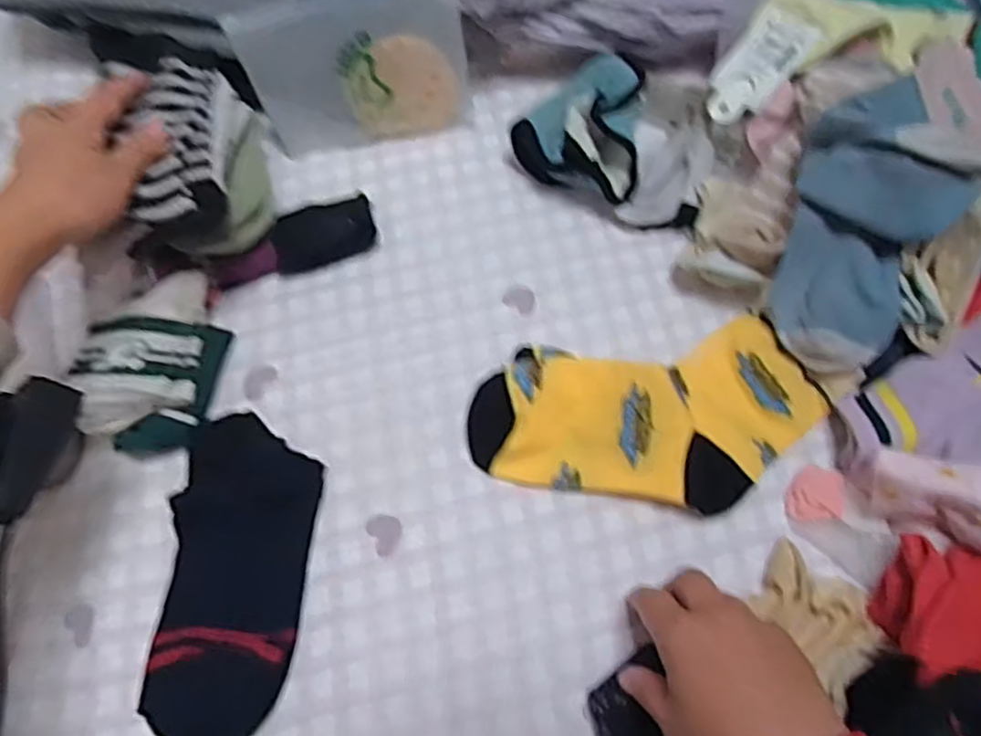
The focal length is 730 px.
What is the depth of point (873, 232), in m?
0.432
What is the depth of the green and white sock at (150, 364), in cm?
48.6
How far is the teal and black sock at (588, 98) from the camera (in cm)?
56.7
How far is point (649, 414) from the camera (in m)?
0.448
